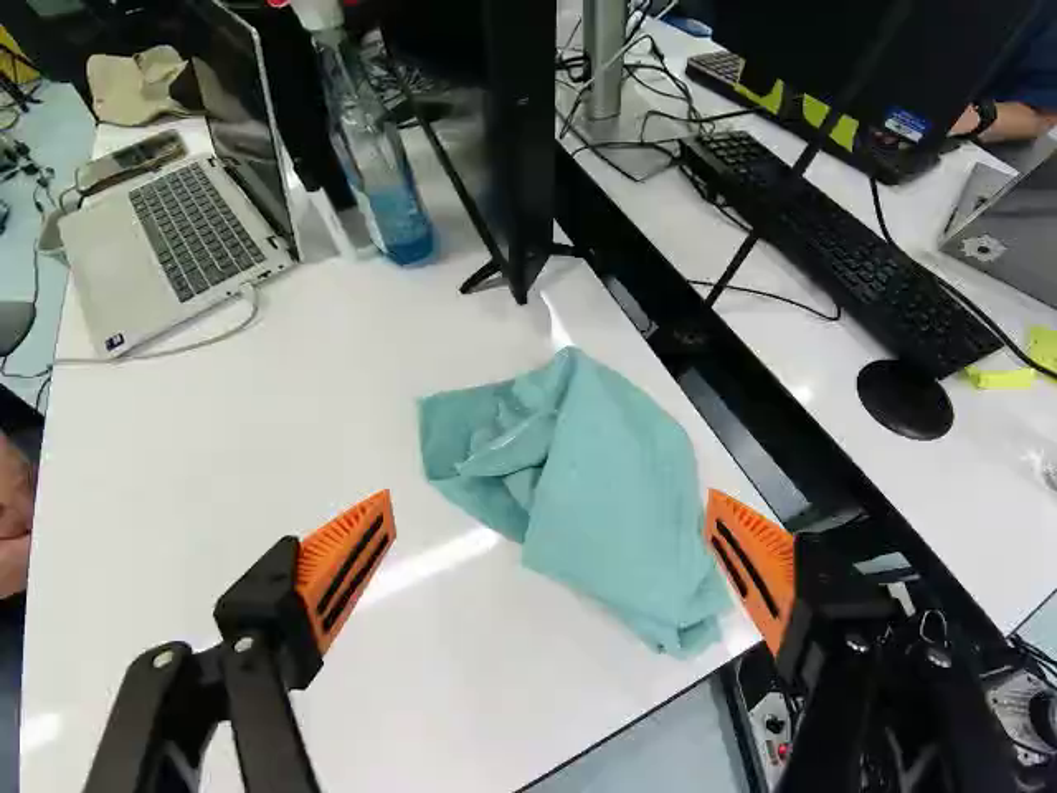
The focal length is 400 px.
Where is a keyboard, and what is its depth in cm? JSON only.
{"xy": [834, 248], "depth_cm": 44.7}
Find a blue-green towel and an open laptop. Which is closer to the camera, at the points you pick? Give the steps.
Blue-green towel: at (615, 498), depth: about 32.5 cm
Open laptop: at (190, 223), depth: about 50.1 cm
Comparison: 32.5 < 50.1
Closer: blue-green towel
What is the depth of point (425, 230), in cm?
46.3
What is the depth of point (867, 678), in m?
0.094
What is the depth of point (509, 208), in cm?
31.5
